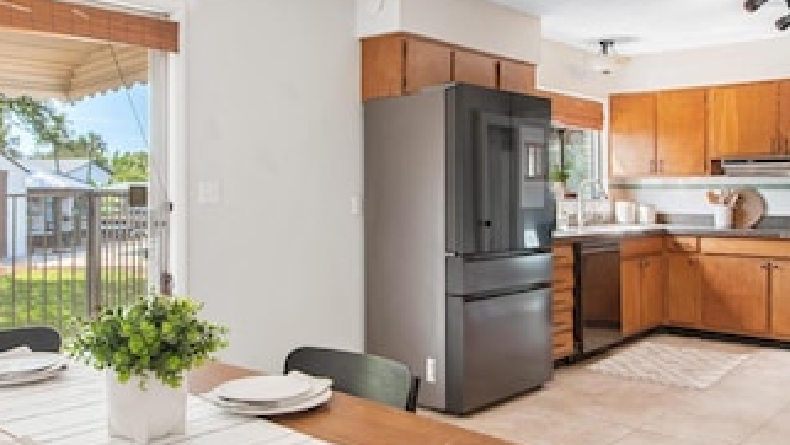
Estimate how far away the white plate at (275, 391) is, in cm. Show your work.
Endpoints: (210, 393), (324, 386)
True span ≈ 25.3 cm
Span in pixels = √((324 - 210)² + (393 - 386)²) = 114 px
Focal length ≈ 750 px
Distance from the camera = focal length · true span / span in pixels = 750 · 25.3 / 114 = 166.4 cm
